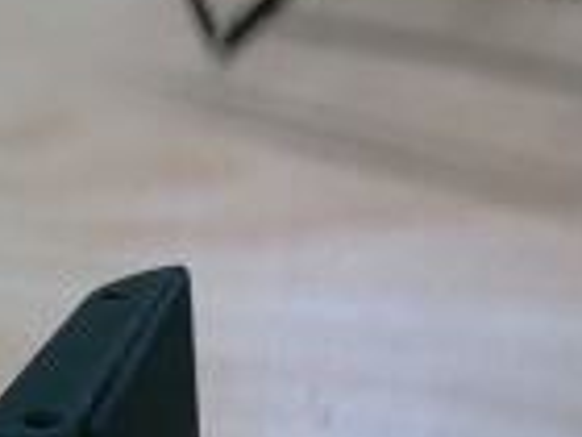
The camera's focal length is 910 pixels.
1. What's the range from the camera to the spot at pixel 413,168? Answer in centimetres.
18.6
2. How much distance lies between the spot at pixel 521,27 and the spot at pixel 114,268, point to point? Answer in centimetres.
10.6
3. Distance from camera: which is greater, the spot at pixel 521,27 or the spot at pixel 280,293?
spot at pixel 521,27
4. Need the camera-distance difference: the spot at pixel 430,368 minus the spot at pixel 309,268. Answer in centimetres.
-2.3
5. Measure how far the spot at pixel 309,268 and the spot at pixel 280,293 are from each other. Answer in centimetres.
0.7
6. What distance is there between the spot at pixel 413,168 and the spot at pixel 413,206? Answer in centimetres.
1.1
